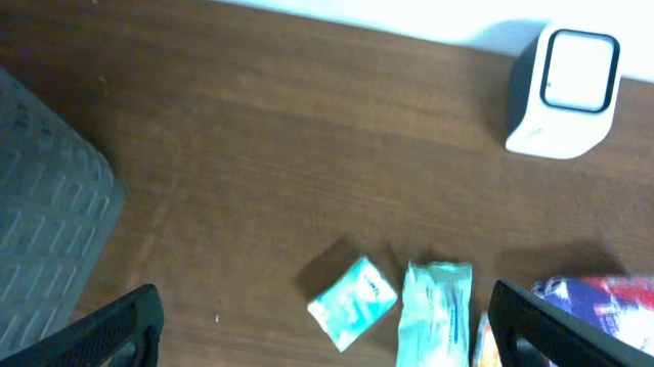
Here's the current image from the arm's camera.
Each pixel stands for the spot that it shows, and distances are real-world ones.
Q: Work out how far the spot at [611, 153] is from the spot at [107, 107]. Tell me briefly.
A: About 62.2 cm.
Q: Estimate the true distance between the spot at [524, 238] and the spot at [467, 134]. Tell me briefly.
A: Estimated: 13.7 cm.
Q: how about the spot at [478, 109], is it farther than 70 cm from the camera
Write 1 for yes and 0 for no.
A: 0
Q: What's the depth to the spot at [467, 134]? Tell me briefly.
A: Roughly 40.7 cm from the viewpoint.
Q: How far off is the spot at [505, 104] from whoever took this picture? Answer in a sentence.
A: It's 42.1 cm away.
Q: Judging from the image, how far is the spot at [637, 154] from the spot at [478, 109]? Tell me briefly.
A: Approximately 20.1 cm.
